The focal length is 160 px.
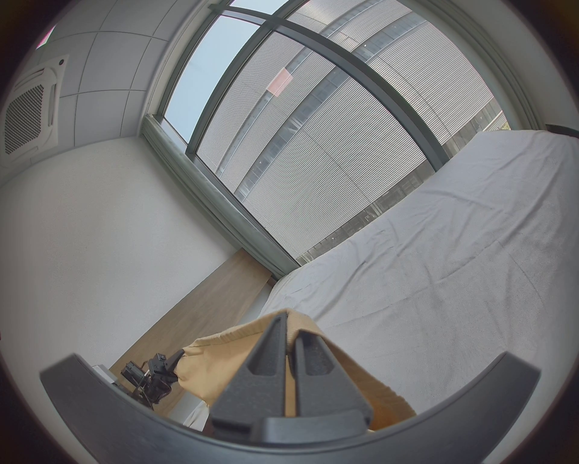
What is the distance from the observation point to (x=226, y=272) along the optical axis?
1.209m

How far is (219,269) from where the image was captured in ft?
3.912

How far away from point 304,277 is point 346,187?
0.705m

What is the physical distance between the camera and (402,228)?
0.609 m

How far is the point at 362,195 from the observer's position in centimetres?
103.5

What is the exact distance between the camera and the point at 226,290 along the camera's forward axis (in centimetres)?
111.4

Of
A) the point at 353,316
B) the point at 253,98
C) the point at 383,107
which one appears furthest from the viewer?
the point at 253,98

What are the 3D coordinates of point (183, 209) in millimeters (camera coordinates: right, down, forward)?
(-1037, -225, 1342)

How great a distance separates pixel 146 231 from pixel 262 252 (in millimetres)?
1008

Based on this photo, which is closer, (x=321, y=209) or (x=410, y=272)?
(x=410, y=272)

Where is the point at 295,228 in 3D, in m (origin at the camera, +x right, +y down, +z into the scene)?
(0.059, -0.029, 1.333)

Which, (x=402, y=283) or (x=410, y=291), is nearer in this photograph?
(x=410, y=291)

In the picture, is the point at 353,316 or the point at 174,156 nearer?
the point at 353,316

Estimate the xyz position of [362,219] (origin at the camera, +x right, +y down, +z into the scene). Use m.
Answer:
(0.543, -0.095, 1.091)

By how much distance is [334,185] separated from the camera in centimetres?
107.8

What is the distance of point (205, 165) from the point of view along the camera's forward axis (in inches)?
57.17

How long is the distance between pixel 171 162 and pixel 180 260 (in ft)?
3.374

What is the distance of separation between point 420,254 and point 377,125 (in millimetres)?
882

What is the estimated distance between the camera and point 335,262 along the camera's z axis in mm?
900

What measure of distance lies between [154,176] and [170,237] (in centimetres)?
78.5

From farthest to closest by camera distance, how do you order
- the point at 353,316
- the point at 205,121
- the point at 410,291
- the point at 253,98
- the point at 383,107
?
the point at 205,121 > the point at 253,98 > the point at 383,107 > the point at 353,316 > the point at 410,291

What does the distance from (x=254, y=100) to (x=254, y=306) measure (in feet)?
5.560

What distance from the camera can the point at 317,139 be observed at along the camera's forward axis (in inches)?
39.04
